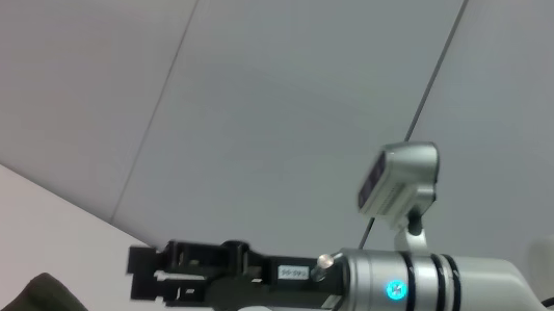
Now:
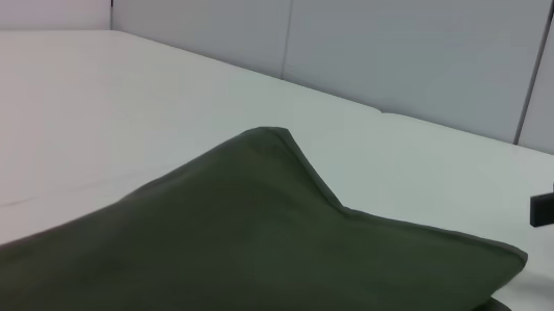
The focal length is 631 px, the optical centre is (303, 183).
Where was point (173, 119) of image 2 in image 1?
out of view
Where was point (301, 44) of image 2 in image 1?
[139, 194]
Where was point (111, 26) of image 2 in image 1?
out of view
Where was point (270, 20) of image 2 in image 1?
[112, 164]
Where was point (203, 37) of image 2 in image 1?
[35, 163]
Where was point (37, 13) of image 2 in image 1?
out of view
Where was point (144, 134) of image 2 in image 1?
out of view
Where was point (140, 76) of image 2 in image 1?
out of view
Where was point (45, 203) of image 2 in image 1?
out of view
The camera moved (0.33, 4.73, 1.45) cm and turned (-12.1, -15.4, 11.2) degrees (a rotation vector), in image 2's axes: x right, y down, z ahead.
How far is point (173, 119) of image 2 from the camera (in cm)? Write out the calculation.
Match in image 1: out of view, so can't triangulate
Depth ~ 70.7 cm
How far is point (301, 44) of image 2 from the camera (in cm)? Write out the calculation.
Match in image 1: (139, 194)
Lens distortion: small
With the camera's turn undone = (139, 194) rotated by (12.1, 15.4, -11.2) degrees = (303, 76)
Shift in y = 76 - 44 = 32 px
Pixels from centre = 76 - 183 = -107 px
Depth = (focal length * move down - pixels from centre * move ahead) / shift = (631 * 4.73 - (-107) * 1.45) / 32 = (2984.63 - (-155.15)) / 32 = 3139.78 / 32 = 98.1 cm
